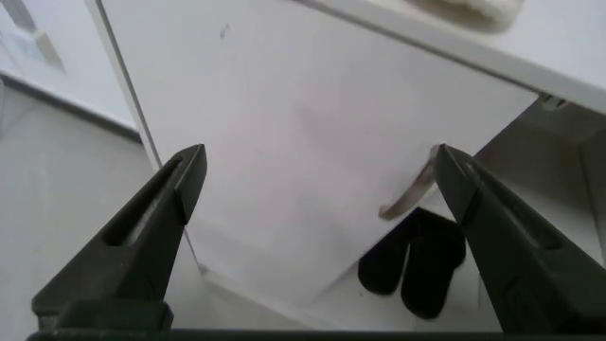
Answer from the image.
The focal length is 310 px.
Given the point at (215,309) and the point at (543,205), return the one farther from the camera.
The point at (215,309).
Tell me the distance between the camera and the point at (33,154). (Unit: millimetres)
About 980 mm.
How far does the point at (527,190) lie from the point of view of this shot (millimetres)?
About 452 mm.
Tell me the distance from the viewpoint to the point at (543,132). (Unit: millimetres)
About 494 mm.
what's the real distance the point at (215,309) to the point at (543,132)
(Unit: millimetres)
About 818 mm.
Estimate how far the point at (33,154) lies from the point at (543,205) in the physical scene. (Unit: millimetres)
About 1323 mm.
